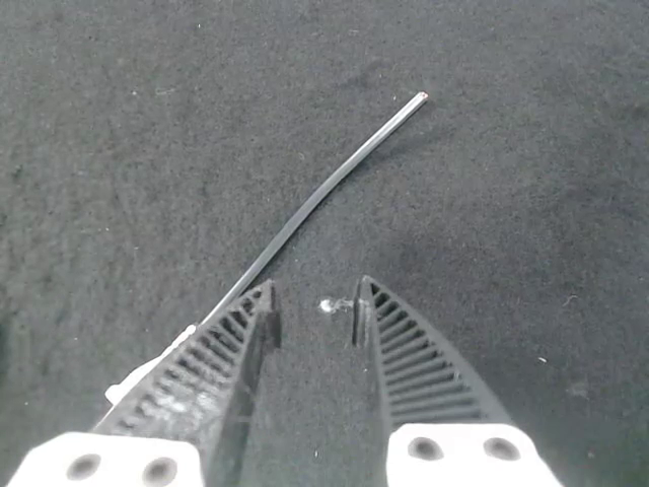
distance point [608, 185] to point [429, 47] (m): 0.094
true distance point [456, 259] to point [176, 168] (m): 0.127
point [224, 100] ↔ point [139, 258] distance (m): 0.081
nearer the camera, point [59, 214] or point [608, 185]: point [608, 185]
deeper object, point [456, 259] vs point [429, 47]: point [429, 47]
